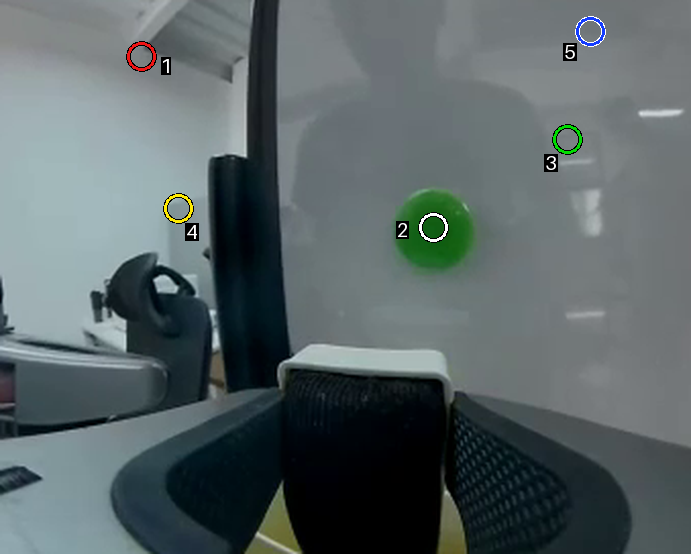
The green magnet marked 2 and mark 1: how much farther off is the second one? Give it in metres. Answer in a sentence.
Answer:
Depth difference is 1.825 m.
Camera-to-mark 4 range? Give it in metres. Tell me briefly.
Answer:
2.237 m or so.
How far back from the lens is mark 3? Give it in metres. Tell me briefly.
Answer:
0.090 m or so.
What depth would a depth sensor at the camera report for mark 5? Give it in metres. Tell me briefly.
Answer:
0.075 m.
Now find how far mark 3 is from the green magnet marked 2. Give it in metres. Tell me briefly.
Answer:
About 0.062 m apart.
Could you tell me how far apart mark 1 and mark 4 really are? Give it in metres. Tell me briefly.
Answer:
About 1.363 m.
